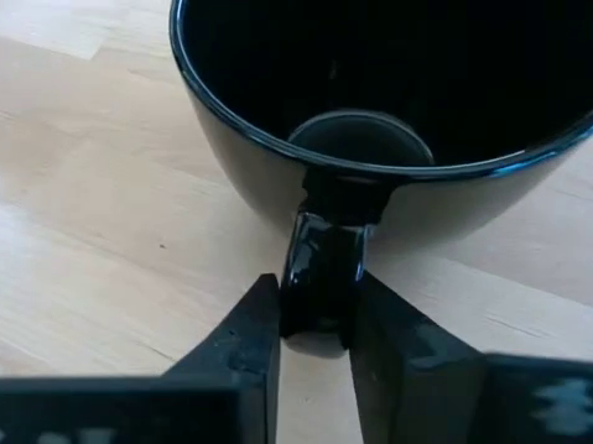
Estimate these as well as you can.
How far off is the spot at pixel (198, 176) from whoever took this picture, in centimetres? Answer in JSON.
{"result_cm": 18.0}
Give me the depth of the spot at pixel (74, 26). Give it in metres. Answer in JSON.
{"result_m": 0.227}
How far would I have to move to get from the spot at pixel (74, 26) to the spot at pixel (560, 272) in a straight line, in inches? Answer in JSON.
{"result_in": 10.9}
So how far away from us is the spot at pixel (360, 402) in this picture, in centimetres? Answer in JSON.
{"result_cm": 8.4}
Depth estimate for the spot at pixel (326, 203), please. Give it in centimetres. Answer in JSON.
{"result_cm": 8.9}
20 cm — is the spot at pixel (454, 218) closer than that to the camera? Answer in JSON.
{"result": true}
